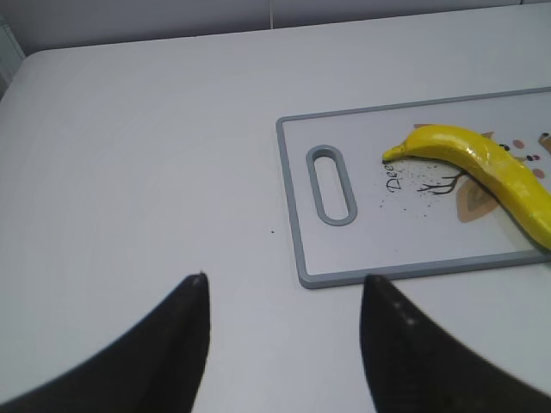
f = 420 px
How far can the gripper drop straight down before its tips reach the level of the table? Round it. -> ~23cm.
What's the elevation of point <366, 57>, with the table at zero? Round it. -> ~0cm.
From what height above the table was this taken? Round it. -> ~34cm.
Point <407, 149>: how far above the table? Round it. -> ~2cm.
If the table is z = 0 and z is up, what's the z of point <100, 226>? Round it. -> ~0cm.
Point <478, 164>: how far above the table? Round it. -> ~3cm.
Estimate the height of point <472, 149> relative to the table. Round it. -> ~3cm.
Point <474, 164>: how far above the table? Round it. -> ~2cm.
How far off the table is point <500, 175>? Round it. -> ~3cm.
